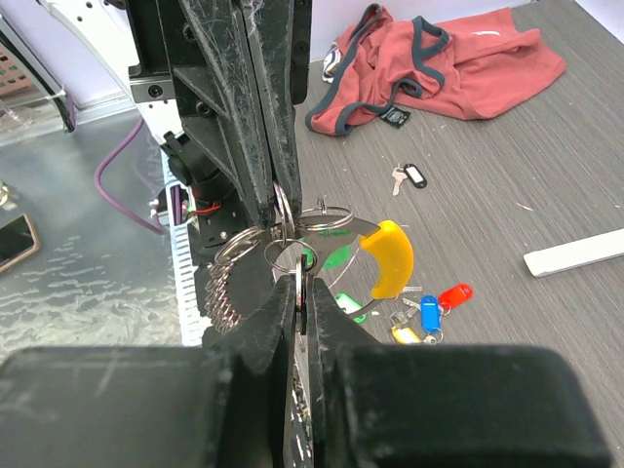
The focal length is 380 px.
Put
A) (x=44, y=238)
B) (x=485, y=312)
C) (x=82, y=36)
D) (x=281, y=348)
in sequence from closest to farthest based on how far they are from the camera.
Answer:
(x=281, y=348), (x=82, y=36), (x=485, y=312), (x=44, y=238)

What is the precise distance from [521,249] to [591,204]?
0.13 meters

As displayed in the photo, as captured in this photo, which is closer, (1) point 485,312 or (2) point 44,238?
(1) point 485,312

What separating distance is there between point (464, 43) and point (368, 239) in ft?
2.21

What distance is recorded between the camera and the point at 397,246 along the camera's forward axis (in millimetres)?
152

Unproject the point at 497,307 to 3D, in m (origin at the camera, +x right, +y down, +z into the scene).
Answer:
(0.241, 0.087, 0.481)

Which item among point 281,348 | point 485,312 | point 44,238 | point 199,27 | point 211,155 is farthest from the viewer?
point 44,238

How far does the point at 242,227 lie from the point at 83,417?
542 mm

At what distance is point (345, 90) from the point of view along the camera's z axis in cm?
64.9

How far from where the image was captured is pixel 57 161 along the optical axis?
0.69m

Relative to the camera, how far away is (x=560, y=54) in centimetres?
68.0

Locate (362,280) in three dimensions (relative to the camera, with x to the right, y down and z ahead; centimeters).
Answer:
(7.5, 5.7, 51.8)

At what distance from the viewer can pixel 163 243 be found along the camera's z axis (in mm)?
579

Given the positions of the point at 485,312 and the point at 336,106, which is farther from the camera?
the point at 336,106

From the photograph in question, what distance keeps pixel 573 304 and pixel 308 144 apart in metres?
0.44

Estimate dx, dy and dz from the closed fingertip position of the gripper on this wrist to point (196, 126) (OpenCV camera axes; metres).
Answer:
(-0.045, -0.066, 0.014)

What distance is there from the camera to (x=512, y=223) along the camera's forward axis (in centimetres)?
53.3

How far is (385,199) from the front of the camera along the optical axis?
57.5 centimetres

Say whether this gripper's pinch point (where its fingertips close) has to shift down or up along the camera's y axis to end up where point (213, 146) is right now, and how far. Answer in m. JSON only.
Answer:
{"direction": "up", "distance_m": 0.056}

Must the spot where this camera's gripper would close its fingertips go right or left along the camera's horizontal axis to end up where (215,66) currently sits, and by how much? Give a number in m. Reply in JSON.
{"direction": "left", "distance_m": 0.025}

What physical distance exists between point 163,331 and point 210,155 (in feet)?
1.36

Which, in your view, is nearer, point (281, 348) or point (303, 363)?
point (281, 348)

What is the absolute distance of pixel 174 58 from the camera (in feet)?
0.48

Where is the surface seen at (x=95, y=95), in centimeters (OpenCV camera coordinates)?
(-41.0, -27.8, 73.5)

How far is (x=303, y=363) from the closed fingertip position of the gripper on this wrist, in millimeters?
353

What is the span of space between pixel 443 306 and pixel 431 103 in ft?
1.16

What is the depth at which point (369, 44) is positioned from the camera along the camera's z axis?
2.229 ft
